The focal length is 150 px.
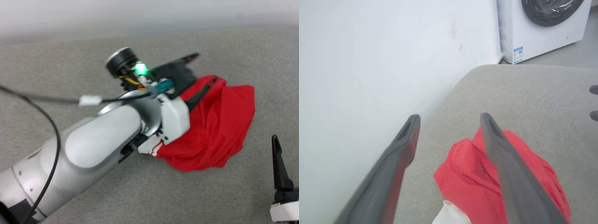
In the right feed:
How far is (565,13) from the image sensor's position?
0.982 meters

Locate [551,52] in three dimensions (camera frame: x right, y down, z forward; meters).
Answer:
(0.865, -0.503, 1.193)

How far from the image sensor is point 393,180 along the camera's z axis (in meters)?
0.066

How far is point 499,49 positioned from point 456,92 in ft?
2.660

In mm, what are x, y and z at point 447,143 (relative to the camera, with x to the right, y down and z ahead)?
(-1, 72, 352)

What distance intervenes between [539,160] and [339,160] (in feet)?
1.595

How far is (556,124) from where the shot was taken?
1.017ft

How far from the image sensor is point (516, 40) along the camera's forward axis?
39.33 inches

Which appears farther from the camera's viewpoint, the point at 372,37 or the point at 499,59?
the point at 499,59

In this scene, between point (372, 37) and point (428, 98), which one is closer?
point (372, 37)

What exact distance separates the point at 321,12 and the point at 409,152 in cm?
43.7

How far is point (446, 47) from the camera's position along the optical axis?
67.4 cm

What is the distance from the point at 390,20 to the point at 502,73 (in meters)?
0.395

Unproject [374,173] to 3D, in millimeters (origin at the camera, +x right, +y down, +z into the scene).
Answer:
(-31, 26, 66)

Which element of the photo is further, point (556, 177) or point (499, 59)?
point (499, 59)

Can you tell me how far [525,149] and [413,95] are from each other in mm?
445

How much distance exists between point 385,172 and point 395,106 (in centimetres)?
49.1

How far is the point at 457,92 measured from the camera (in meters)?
0.509

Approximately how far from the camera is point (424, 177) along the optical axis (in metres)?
0.306

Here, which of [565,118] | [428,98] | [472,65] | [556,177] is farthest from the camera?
[472,65]

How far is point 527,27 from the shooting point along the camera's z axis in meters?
0.964

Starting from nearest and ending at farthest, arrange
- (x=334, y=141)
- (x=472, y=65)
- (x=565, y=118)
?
(x=565, y=118) < (x=334, y=141) < (x=472, y=65)

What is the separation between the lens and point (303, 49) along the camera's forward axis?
0.324m
